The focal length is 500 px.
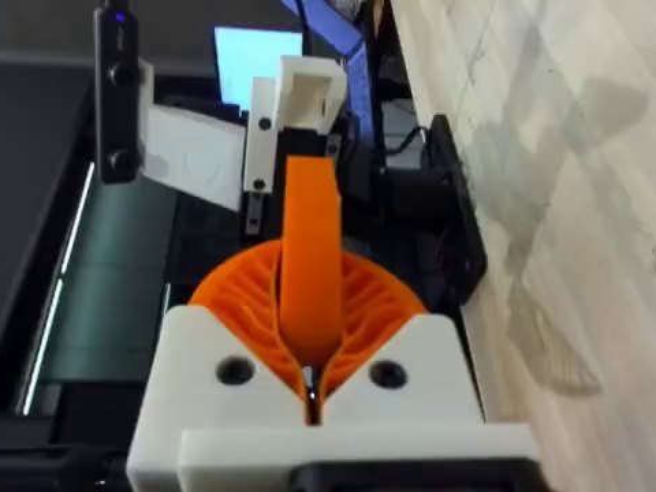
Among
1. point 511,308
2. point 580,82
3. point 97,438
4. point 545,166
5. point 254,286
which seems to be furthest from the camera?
point 97,438

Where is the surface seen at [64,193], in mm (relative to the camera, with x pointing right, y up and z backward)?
(-1688, 338, -3102)

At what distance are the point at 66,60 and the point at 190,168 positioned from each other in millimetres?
3689

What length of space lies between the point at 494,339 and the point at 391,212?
14.5cm

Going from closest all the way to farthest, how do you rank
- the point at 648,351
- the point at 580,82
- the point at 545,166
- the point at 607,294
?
the point at 648,351 < the point at 607,294 < the point at 580,82 < the point at 545,166

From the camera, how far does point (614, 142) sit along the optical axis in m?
0.274

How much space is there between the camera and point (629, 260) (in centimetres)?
25.9

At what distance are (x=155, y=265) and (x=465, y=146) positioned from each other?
136.15 inches

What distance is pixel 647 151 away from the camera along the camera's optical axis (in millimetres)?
250

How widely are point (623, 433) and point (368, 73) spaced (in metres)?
0.819

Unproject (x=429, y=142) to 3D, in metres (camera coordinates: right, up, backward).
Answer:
(0.111, 0.114, -0.556)

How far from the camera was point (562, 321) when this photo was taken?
12.38 inches

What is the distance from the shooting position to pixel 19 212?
2.844 metres

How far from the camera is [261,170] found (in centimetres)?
32.1

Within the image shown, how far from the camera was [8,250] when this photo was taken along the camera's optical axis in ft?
8.905

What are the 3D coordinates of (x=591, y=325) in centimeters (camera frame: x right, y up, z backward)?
(14.5, -4.4, -28.7)

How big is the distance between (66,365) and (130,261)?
2.709 ft

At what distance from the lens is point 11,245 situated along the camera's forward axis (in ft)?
8.961

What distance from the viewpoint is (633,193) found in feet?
0.848

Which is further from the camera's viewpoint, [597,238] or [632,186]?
[597,238]

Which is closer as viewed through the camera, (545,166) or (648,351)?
(648,351)

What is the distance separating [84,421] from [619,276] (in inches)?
79.21

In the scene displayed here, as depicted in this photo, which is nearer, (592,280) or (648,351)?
(648,351)
